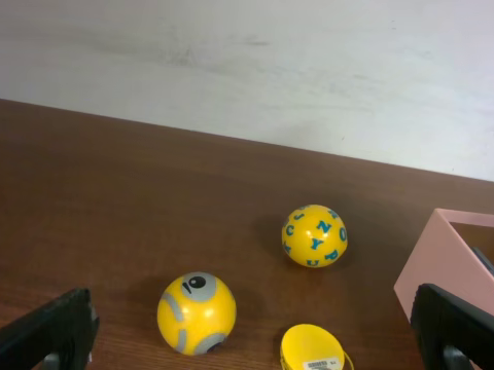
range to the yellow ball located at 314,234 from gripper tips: 9.1 inches
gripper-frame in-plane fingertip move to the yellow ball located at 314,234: 2.1 inches to the right, 4.3 inches down
